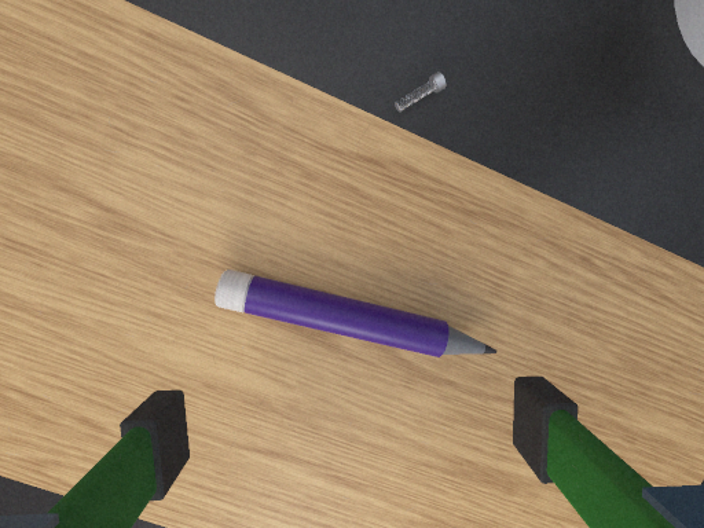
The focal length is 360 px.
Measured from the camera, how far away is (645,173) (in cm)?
17.6

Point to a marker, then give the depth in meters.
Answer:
(343, 315), 0.160 meters

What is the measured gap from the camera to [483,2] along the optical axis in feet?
0.528

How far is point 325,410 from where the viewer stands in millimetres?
185

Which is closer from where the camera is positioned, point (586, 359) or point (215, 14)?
point (215, 14)

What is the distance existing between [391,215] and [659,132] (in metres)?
0.137

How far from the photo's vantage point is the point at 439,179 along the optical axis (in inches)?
6.74

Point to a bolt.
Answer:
[422,91]

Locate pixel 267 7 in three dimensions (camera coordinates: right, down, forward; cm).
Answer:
(-3.7, -11.3, 15.7)

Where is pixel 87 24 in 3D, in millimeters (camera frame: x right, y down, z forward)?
(-114, -104, 154)

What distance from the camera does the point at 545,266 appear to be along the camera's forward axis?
0.591ft

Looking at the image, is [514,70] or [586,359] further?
[586,359]

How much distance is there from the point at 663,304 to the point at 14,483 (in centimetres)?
34.8

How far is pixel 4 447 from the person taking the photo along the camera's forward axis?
0.180 meters

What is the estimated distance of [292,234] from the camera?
0.171 meters

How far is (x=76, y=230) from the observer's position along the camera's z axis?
0.166 meters

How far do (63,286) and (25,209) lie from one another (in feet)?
0.126
